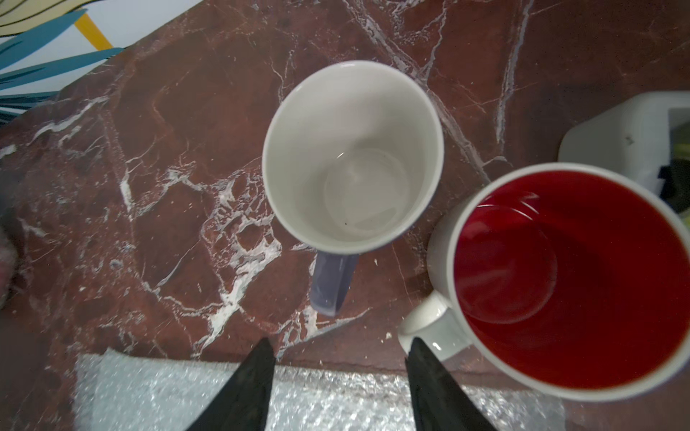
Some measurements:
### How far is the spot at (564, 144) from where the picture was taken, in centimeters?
Somewhere near 16.5 centimeters.

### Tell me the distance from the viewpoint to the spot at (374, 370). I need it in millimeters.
179 millimeters or so.

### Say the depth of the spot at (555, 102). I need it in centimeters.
That's 17.4 centimeters.

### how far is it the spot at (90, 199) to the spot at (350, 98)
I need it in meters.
Roughly 0.312 meters.

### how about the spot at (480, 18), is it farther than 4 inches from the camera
Yes.

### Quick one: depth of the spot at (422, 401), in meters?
Depth: 0.081 meters.

